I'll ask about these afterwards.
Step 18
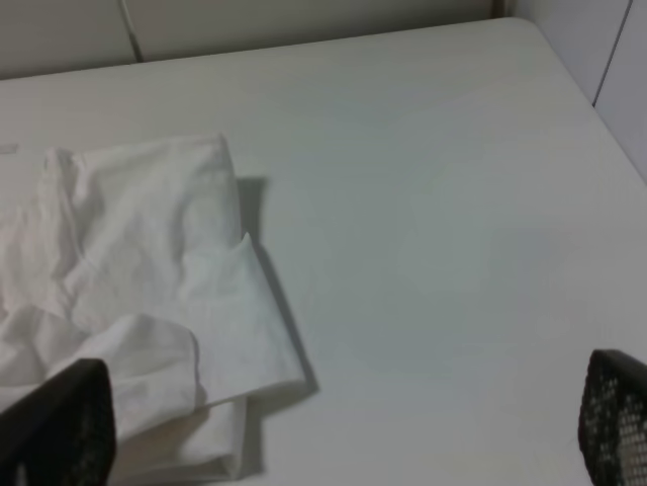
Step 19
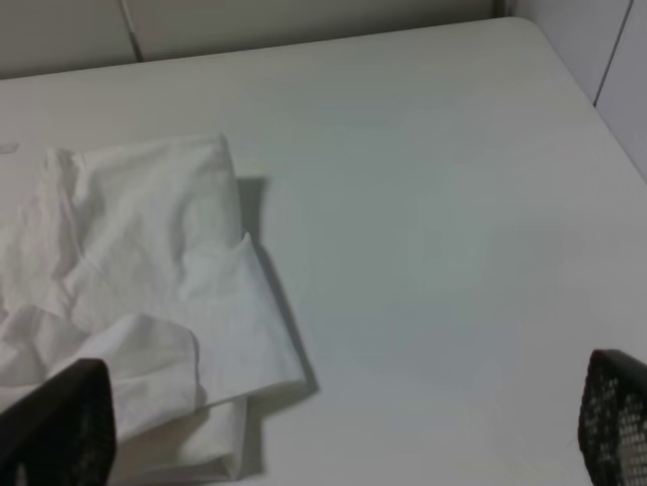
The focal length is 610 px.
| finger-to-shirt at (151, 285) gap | 35.8 centimeters |
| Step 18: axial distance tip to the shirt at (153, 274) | 31.5 centimeters |
